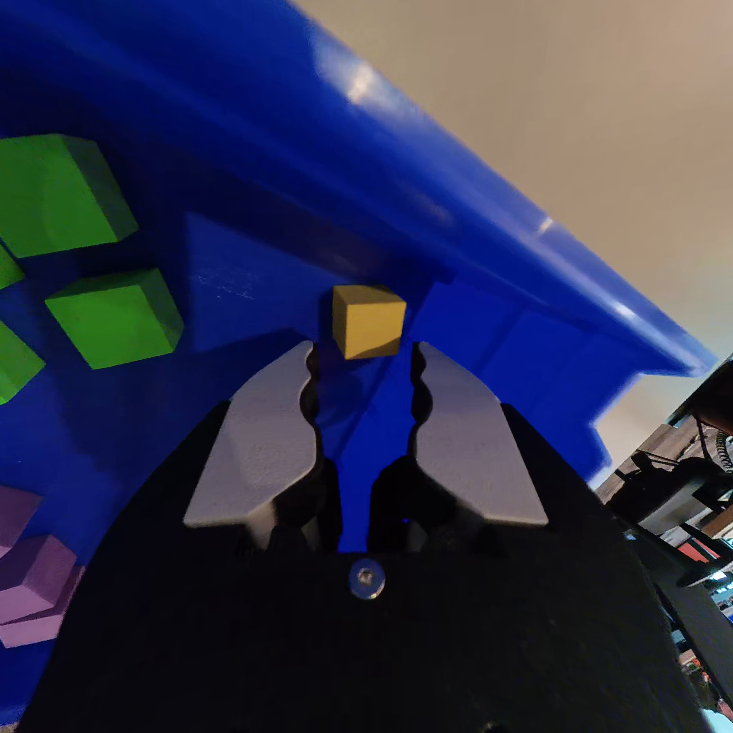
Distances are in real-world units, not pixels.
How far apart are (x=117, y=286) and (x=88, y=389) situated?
6.5 centimetres

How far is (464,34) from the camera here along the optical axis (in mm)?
109

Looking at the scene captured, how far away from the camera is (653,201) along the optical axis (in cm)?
17.4

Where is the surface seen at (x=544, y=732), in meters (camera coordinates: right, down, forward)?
(0.021, 0.043, 0.036)

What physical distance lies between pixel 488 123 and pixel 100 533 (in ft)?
0.91

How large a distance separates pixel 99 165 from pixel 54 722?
0.12 m

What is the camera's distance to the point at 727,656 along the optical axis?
110.5 cm

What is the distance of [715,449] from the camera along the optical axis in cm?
224.9

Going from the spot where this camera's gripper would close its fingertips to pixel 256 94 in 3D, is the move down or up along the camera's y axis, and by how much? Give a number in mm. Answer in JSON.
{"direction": "up", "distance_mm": 22}

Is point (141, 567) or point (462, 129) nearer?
point (141, 567)

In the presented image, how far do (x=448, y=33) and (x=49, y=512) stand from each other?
0.886 feet

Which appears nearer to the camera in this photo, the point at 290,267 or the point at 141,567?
the point at 141,567

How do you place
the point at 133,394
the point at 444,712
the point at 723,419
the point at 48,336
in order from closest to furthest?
1. the point at 444,712
2. the point at 48,336
3. the point at 133,394
4. the point at 723,419

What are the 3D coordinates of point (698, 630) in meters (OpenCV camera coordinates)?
(1.209, 0.960, 1.120)

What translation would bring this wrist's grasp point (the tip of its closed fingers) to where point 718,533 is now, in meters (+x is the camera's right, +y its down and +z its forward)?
(1.125, 0.540, 0.837)

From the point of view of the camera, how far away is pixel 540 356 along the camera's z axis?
0.349 ft

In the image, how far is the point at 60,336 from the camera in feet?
0.38

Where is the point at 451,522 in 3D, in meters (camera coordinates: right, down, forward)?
(0.019, 0.034, 0.067)

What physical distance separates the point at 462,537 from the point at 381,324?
0.08 metres

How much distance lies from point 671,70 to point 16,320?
288 mm

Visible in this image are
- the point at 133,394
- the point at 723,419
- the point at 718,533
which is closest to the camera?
the point at 133,394

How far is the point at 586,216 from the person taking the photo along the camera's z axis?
165 millimetres

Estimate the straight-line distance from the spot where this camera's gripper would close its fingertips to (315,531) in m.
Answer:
0.10

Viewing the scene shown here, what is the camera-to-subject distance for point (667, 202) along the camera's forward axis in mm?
177

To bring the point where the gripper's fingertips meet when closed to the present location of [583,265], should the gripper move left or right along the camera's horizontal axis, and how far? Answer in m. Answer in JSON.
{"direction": "right", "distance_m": 0.035}

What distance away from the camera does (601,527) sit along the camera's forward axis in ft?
0.20

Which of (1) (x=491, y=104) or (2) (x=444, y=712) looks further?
(1) (x=491, y=104)
